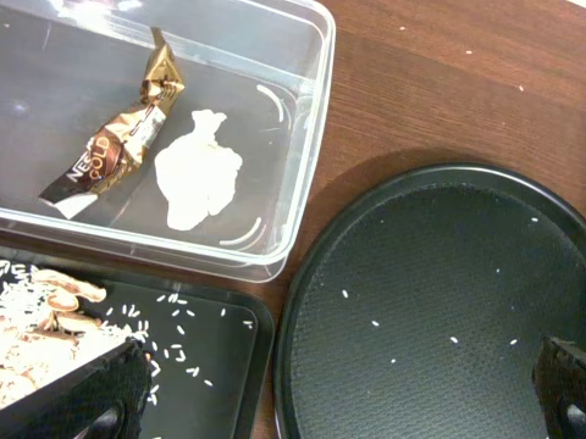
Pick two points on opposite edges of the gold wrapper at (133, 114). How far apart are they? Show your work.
Actual size ≈ 14.1 cm
Edge pixels: (65, 216), (173, 57)
Size in pixels = √((173 - 65)² + (216 - 57)²) = 192 px
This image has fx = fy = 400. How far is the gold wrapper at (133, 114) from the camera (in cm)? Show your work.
Depth = focal length · actual size / size in pixels = 400 · 14.1 / 192 = 29.4 cm
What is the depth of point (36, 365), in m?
0.27
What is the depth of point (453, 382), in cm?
35.2
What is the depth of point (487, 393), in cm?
35.7
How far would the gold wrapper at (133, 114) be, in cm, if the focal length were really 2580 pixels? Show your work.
Depth = focal length · actual size / size in pixels = 2580 · 14.1 / 192 = 189.5 cm
